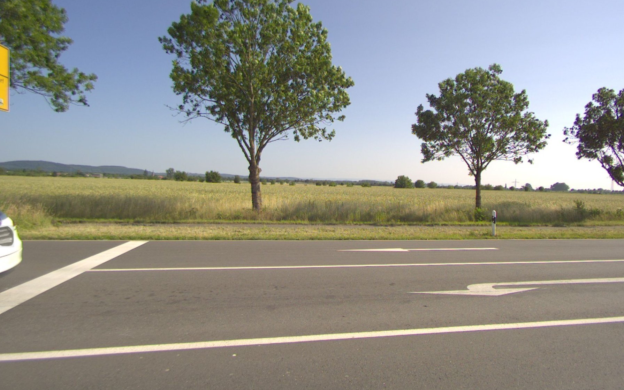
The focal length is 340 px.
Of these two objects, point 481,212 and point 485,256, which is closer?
point 485,256

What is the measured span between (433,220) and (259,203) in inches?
406

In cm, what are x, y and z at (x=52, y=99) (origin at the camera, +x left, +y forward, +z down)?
(1394, 1852, -489)

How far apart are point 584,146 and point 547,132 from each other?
10356 mm

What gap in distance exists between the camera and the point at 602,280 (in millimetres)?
6052

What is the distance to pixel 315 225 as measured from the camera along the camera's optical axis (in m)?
15.4

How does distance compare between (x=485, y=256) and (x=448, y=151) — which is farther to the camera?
(x=448, y=151)

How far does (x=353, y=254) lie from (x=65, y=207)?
16.8 meters

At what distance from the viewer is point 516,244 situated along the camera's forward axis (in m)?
10.5

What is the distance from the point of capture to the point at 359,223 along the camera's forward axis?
60.4 feet

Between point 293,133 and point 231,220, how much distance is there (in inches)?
354

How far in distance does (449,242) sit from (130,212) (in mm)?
15608

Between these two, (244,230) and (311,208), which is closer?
(244,230)

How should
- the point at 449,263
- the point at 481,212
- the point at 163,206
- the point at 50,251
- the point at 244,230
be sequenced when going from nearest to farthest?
the point at 50,251 < the point at 449,263 < the point at 244,230 < the point at 163,206 < the point at 481,212

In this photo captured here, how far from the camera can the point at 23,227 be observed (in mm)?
3824

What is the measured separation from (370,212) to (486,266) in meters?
13.8

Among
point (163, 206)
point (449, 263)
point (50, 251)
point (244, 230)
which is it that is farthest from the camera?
point (163, 206)

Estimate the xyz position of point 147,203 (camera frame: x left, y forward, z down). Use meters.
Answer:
(9.38, 19.66, 0.47)

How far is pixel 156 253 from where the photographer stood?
7522mm

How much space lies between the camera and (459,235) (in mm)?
12590

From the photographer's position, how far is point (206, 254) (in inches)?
296

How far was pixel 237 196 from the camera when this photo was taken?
2434 cm

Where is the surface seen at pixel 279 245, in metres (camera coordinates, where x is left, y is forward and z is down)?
(0.87, 9.02, 1.28)
